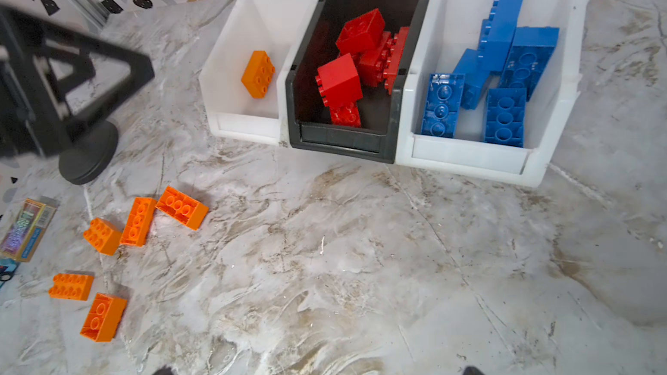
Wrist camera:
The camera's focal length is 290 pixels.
Question: Is the card pack more than 0.04m in width? (yes/no)
Answer: Yes.

Question: with the card pack as reference, is the round-based black stand seen at x=89, y=154 up or down in the image
Answer: Up.

